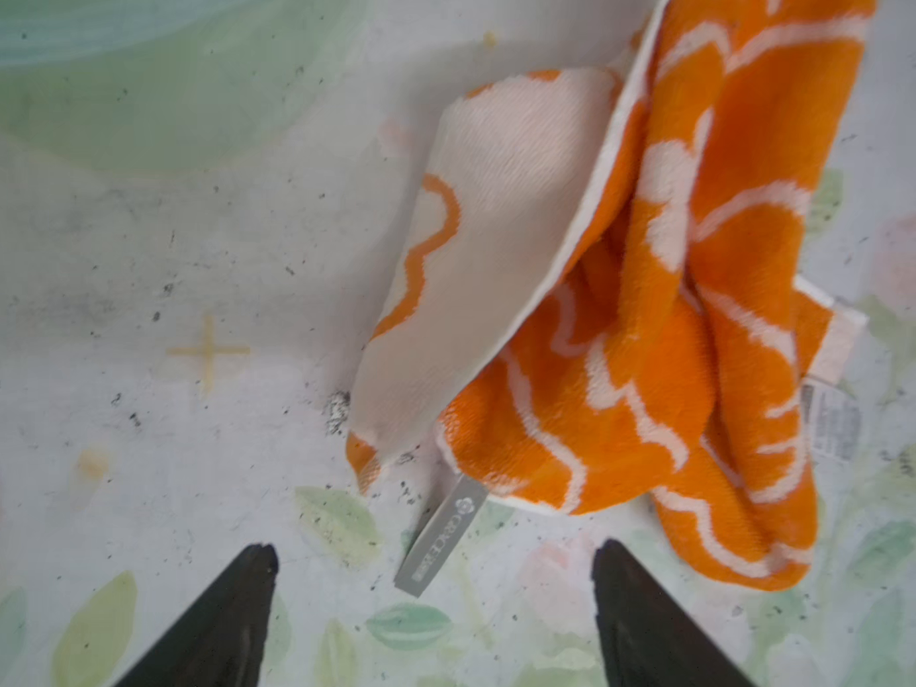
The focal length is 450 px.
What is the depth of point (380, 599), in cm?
19.7
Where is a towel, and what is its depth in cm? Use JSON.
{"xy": [603, 329], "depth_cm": 14.7}
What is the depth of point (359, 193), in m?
0.194
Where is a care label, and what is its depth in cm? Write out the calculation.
Position in the image: (828, 407)
Edges: (830, 384), (830, 460)
Apparent size = 460 - 384 = 76 px
True size: about 3.4 cm
Depth = focal length * true size / apparent size = 450 * 3.4 / 76 = 20.1 cm
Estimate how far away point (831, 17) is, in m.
0.143
